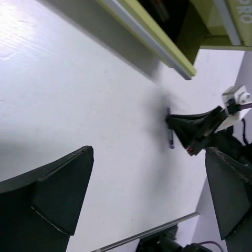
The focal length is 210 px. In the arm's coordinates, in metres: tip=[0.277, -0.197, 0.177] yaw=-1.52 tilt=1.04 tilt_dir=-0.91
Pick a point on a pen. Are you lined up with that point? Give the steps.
Pen: at (169, 137)
Where the gripper would land, going straight down: (37, 113)
Error right in the image ≈ 0.272 m
Error up in the image ≈ -0.125 m
Image right, in the arm's axes = (cos(yaw), sin(yaw)) = (cos(-1.52), sin(-1.52)) = (0.051, -0.999)
Image up, in the arm's axes = (-sin(yaw), cos(yaw)) = (0.999, 0.051)
Move = error right · image right + error up · image up = 0.272 · (0.051, -0.999) + (-0.125) · (0.999, 0.051) = (-0.111, -0.278) m
Goal = tip + move = (0.277, -0.197) + (-0.111, -0.278) = (0.166, -0.475) m
Distance to move = √((-0.111)² + (-0.278)²) = 0.299 m
Lined up (within 0.02 m)? 0.299 ≥ 0.02, so no
